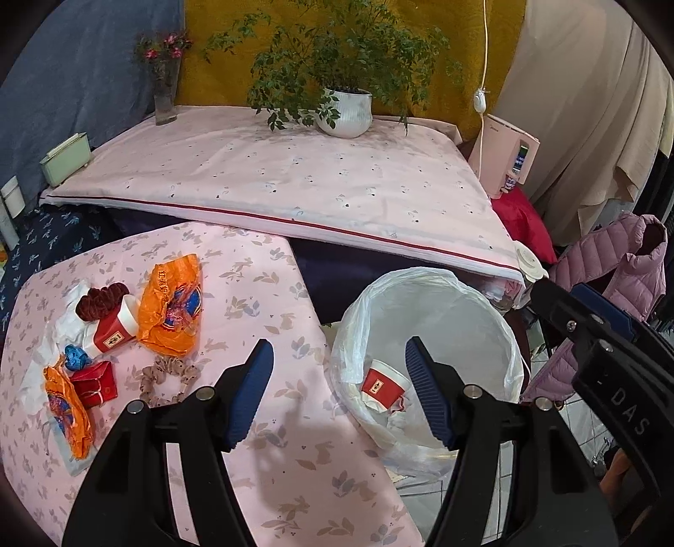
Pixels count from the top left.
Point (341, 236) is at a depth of 38.7 cm.
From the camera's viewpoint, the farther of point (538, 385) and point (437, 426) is point (538, 385).
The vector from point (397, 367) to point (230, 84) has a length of 113.6 cm.
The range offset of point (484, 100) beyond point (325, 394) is 21.5 cm.
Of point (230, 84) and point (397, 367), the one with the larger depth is point (230, 84).
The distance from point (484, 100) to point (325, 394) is 70.3 cm.
